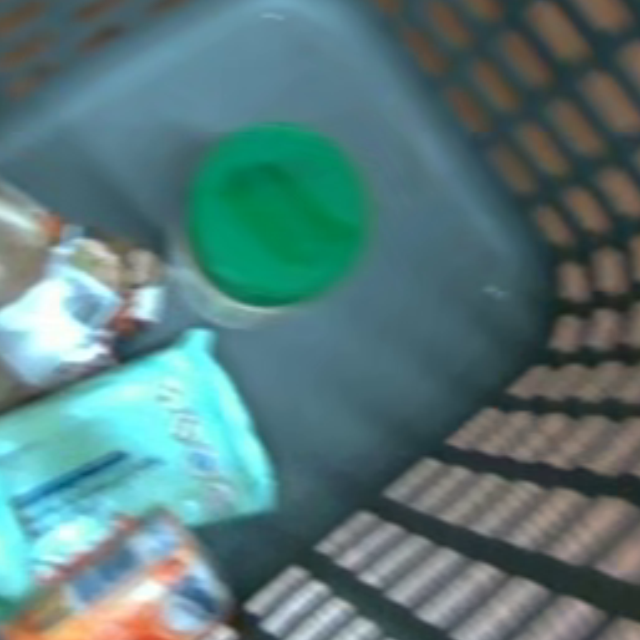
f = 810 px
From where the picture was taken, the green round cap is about 293 mm away.
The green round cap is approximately 66 mm in width.
